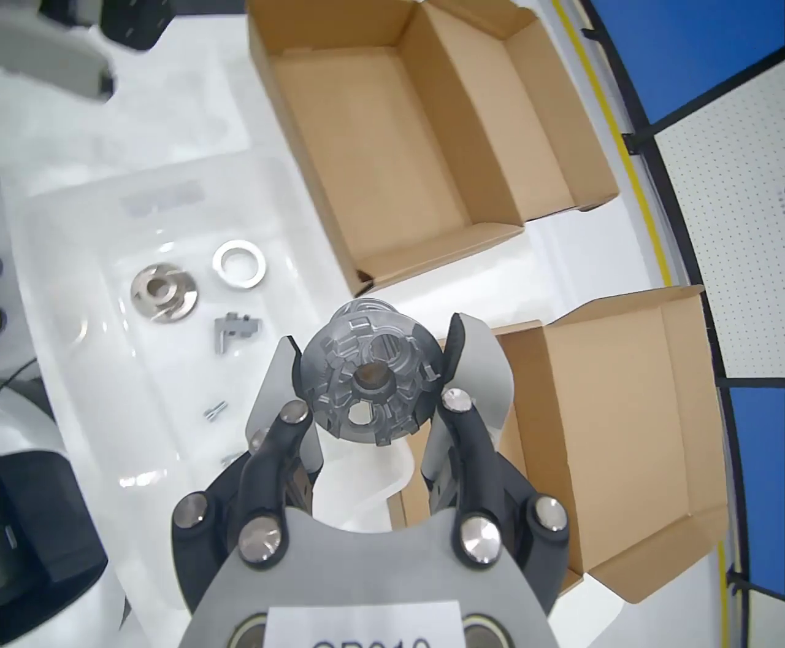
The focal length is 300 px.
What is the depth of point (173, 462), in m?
0.263
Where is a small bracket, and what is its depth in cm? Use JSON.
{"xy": [236, 332], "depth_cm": 29.2}
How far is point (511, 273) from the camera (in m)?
0.411
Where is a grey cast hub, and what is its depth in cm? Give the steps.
Position in the image: (368, 383)
Edge pixels: (325, 428), (419, 324)
Apparent size = sqrt((419 - 325)**2 + (428 - 324)**2) = 140 px
Physical size ~ 5.4 cm
Depth = focal length * physical size / apparent size = 300 * 5.4 / 140 = 11.6 cm
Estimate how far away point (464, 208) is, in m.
0.403
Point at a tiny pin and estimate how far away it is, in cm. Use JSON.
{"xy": [214, 410], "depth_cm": 27.8}
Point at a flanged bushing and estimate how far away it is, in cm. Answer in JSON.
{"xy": [164, 291], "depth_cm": 26.7}
